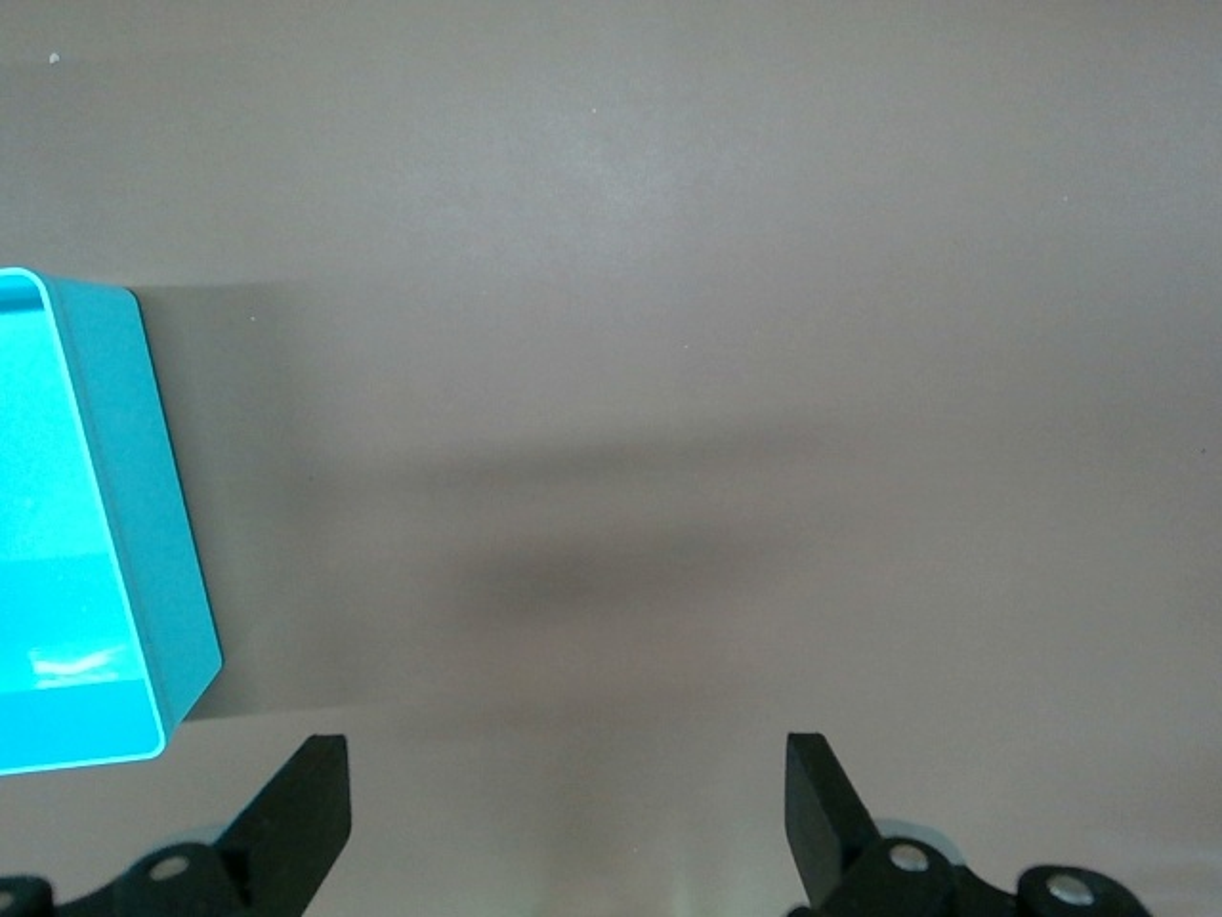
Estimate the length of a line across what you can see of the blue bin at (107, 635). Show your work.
Real size ≈ 32.0 cm
Edge pixels: (110, 287), (110, 761)
Apparent size = 761 - 287 = 474 px
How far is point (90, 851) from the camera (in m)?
0.628
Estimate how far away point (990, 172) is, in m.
0.519
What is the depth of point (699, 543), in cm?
57.8
